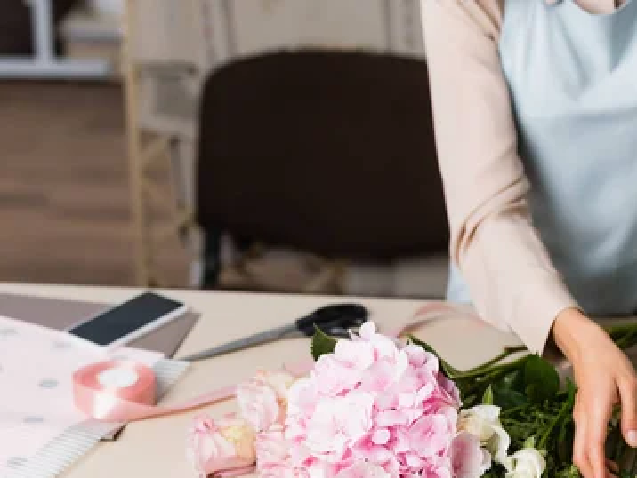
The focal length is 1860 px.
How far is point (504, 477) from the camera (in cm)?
160.5
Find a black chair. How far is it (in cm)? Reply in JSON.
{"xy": [319, 159], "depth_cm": 291.8}
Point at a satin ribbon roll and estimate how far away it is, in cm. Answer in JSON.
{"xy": [127, 393], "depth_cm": 177.3}
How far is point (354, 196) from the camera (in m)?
2.936
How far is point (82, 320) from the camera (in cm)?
194.8
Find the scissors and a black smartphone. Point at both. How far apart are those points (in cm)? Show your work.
Scissors: pixel (298, 327), depth ≈ 193.8 cm
Black smartphone: pixel (129, 320), depth ≈ 195.2 cm
Gap across the image ≈ 17.9 cm
Depth gap = 195.2 - 193.8 = 1.4 cm
Total distance = √(gap across the image² + depth gap²) = √(17.9² + 1.4²) = 18.0 cm
